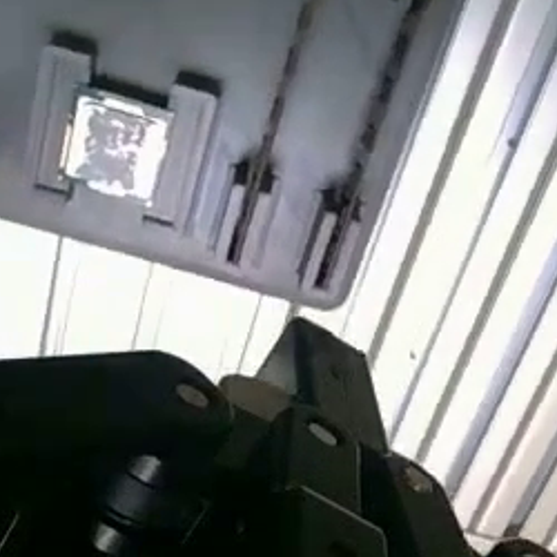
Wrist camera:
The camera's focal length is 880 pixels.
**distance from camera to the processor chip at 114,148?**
328 millimetres.

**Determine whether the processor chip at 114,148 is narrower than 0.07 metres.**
Yep.

